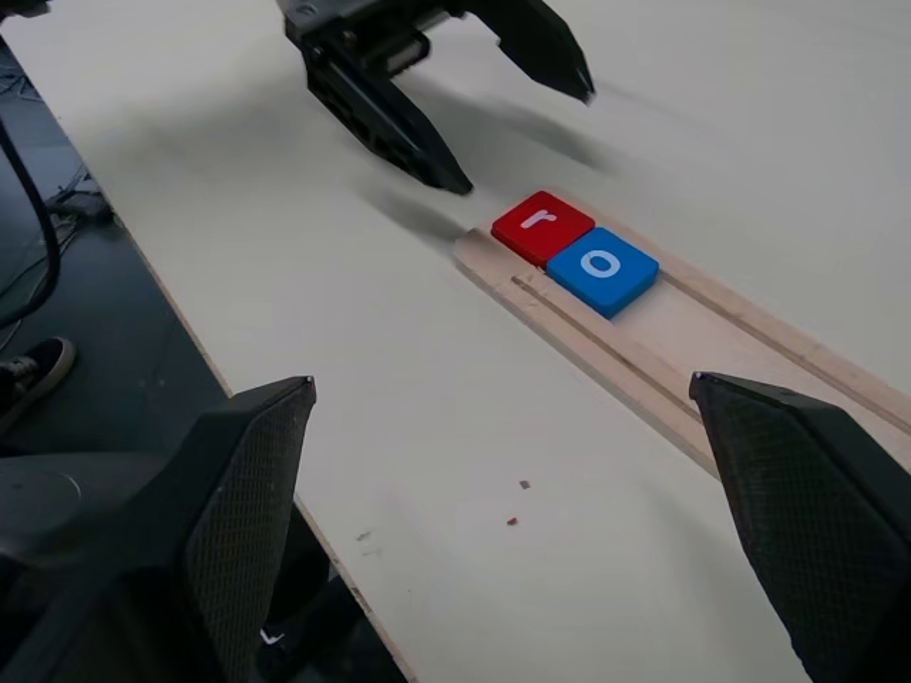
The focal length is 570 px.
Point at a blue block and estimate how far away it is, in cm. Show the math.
Position in the image: (602, 269)
Endpoints: (570, 245), (638, 295)
Apparent size = √((638 - 570)² + (295 - 245)²) = 84 px
Actual size ≈ 3.3 cm
Depth = focal length · actual size / apparent size = 570 · 3.3 / 84 = 22.4 cm
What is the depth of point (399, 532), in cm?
16.9
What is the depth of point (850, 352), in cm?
19.2
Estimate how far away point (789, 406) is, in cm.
7.7
